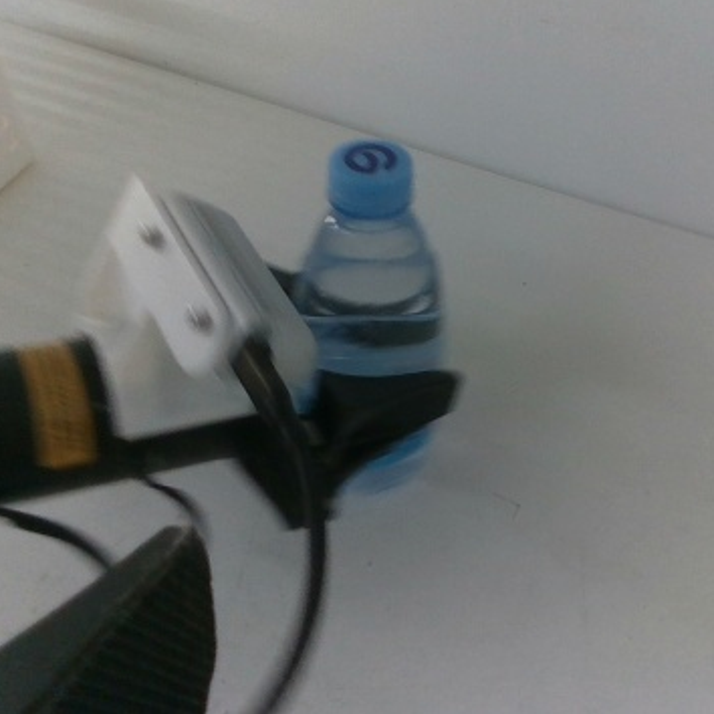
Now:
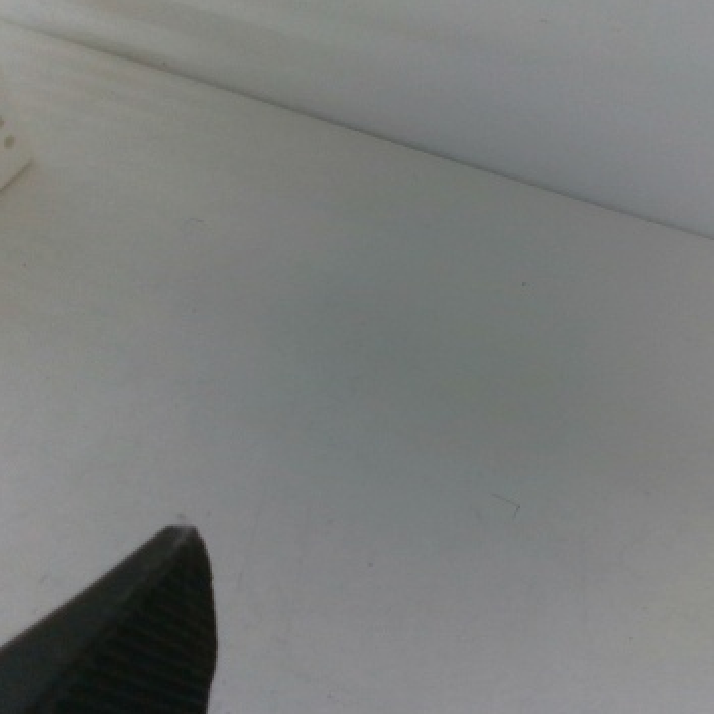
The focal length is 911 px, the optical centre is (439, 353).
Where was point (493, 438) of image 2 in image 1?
[493, 437]
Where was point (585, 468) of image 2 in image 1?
[586, 467]
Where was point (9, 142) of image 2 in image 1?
[10, 141]
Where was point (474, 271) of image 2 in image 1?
[475, 270]
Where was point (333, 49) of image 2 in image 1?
[334, 48]
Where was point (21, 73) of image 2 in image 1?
[22, 73]
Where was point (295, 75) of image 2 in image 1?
[296, 74]
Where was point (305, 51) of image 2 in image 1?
[306, 50]
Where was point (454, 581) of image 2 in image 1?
[454, 580]
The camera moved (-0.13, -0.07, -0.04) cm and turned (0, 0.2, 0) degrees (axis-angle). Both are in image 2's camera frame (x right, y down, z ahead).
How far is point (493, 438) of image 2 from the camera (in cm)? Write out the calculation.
Match in image 1: (493, 437)
Lens distortion: small
With the camera's turn undone = (493, 437) rotated by (0, -0.2, 0) degrees = (490, 437)
Shift in x = 490 - 493 = -3 px, too small to triangulate
Estimated depth ≈ 47.5 cm
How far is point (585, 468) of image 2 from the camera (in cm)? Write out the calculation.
Match in image 1: (586, 467)
Lens distortion: small
With the camera's turn undone = (586, 467) rotated by (0, -0.2, 0) degrees = (583, 467)
Shift in x = 583 - 585 = -2 px, too small to triangulate
Estimated depth ≈ 46.3 cm
